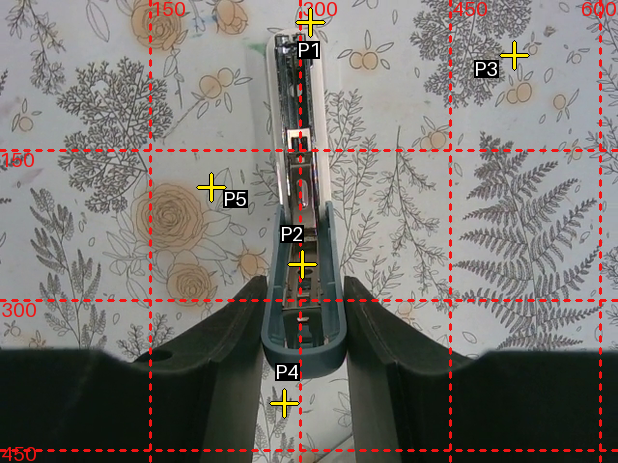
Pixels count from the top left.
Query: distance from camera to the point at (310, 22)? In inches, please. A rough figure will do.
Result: 8
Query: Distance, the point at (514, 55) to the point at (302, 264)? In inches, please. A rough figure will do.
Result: 7
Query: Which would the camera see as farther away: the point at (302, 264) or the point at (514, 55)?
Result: point at (514, 55)
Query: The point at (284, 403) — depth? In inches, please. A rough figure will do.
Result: 10
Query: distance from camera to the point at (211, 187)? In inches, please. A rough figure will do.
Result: 9
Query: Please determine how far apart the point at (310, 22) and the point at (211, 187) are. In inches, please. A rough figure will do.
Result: 4
